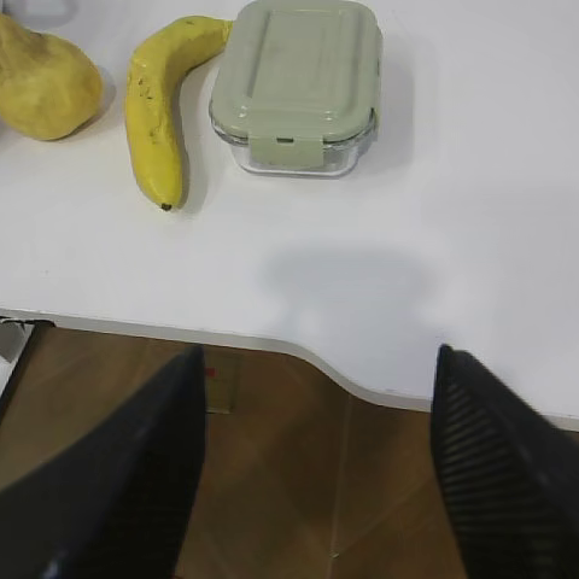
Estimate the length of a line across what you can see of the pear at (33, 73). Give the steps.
Real span ≈ 6.8 cm
Opposite edges: (11, 127), (50, 35)
Span in the image = √((50 - 11)² + (127 - 35)²) = 100 px
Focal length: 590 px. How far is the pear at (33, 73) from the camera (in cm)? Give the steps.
Depth = focal length × real span / span in the image = 590 × 6.8 / 100 = 40.1 cm
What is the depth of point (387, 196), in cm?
39.9
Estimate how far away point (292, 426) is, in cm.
116.5
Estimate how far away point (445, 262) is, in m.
0.37
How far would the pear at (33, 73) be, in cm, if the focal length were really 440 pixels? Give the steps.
Depth = focal length × real span / span in the image = 440 × 6.8 / 100 = 29.9 cm
